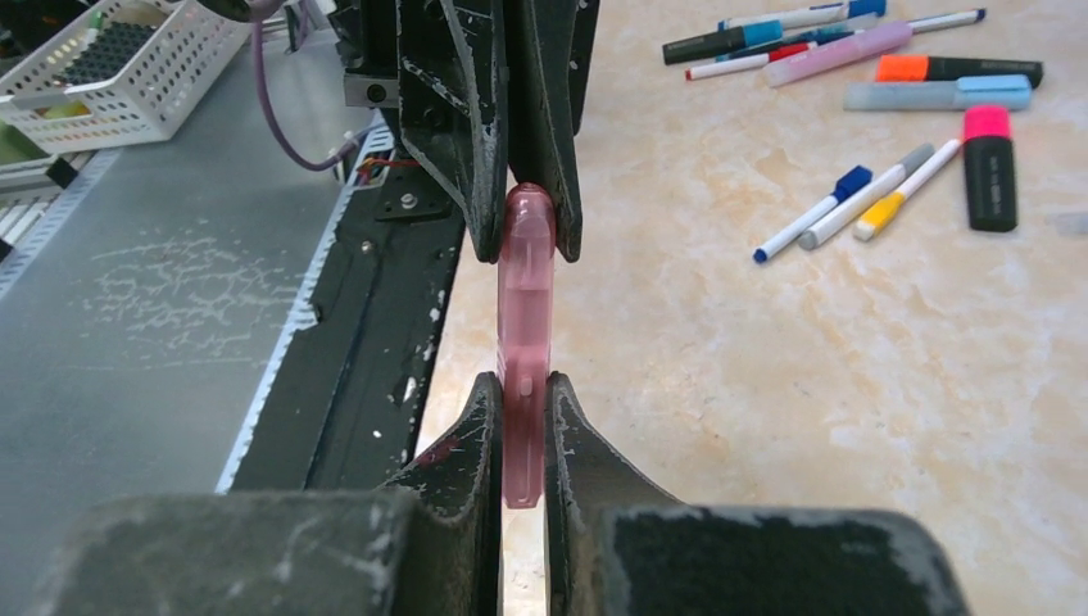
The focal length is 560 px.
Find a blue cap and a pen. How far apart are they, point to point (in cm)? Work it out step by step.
Blue cap: pixel (851, 182), depth: about 37.3 cm
Pen: pixel (882, 212), depth: about 35.5 cm
Difference in the image plane: about 2.5 cm
Depth difference = 37.3 - 35.5 = 1.8 cm
Straight-line distance = sqrt(difference in the image plane^2 + depth difference^2) = sqrt(2.5^2 + 1.8^2) = 3.1 cm
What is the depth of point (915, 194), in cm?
37.2
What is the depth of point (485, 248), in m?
0.123
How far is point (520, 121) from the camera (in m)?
0.133
